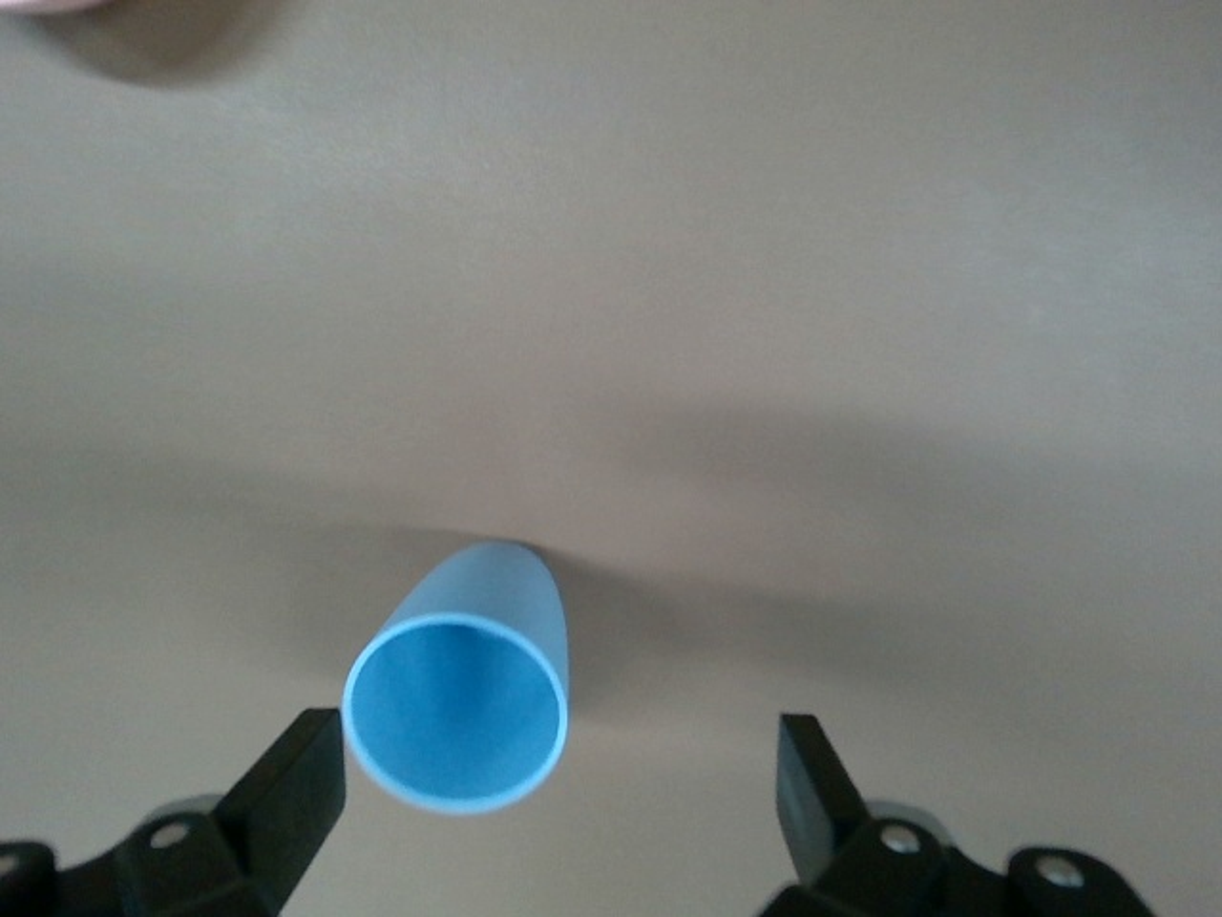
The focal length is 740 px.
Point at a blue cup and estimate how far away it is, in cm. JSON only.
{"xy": [455, 696], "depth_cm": 31.6}
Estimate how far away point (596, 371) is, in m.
0.328
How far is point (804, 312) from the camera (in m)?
0.322
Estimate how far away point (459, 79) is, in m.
0.295
